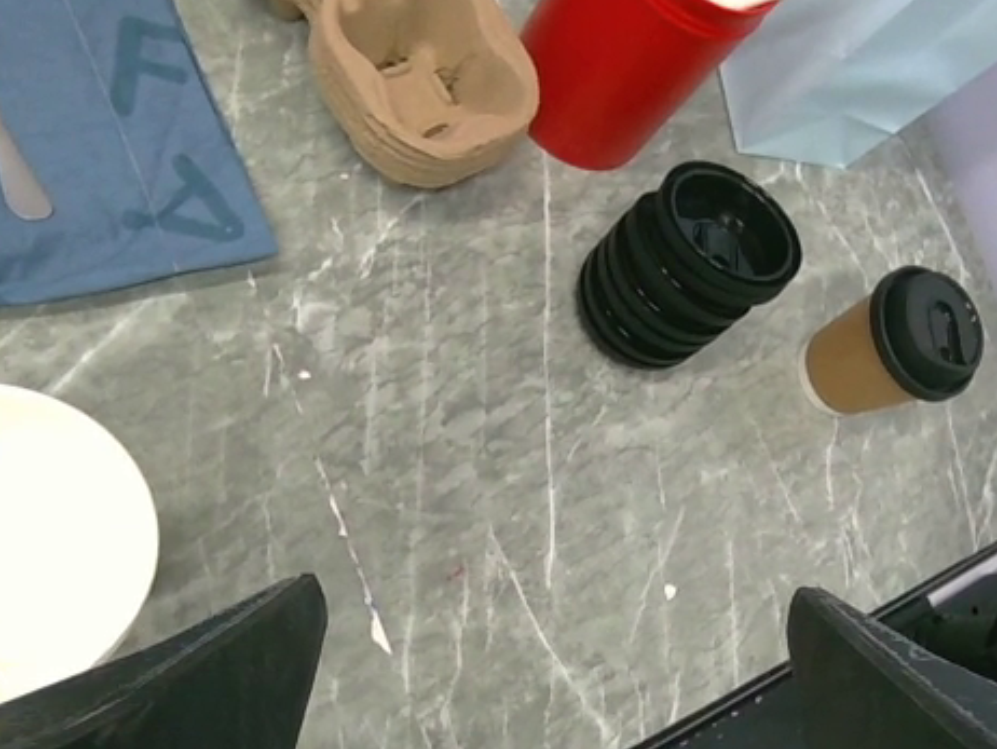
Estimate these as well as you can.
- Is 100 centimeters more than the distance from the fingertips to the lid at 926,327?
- yep
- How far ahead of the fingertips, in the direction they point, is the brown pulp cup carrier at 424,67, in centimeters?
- approx. 41.0 centimeters
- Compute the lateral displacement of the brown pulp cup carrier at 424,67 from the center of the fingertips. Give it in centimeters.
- 9.2 centimeters left
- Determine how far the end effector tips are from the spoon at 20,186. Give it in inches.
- approx. 15.4 inches
